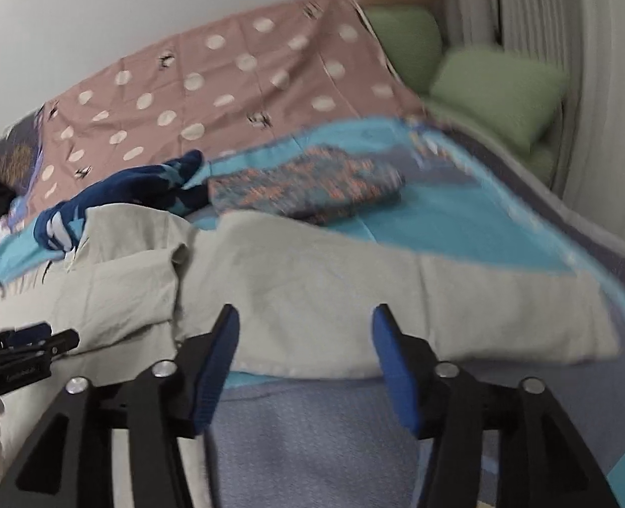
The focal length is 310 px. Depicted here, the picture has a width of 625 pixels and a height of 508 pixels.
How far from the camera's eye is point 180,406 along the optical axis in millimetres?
65

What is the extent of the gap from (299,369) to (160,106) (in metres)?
1.067

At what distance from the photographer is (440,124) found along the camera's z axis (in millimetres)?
675

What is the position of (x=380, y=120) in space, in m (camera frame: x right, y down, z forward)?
(0.160, -0.306, 0.656)

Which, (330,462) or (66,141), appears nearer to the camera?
(330,462)

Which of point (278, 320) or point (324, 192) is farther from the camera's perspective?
point (324, 192)

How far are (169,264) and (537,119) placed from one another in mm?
880

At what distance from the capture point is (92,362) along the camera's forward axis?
21.5cm

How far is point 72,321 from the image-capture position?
0.254 metres

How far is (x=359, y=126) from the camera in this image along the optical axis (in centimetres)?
67.0

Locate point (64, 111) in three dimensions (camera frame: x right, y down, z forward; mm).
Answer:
(-1061, -582, 891)

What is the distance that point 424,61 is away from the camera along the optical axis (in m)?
1.012

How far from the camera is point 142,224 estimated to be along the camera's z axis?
322mm

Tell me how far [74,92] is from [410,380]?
1514 mm

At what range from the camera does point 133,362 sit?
0.211 meters

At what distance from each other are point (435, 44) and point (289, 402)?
1.386 m

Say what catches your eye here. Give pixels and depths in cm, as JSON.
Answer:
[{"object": "blue patterned cover", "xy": [480, 234], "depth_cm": 32.9}]

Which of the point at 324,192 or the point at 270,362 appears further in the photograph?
the point at 324,192
